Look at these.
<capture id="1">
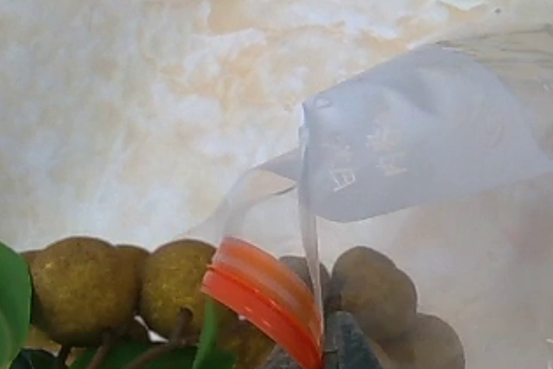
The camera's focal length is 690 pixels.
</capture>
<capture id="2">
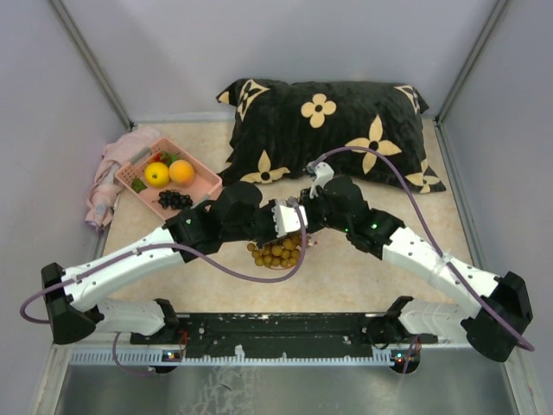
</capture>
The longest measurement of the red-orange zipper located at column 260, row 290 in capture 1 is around 2.4 cm.
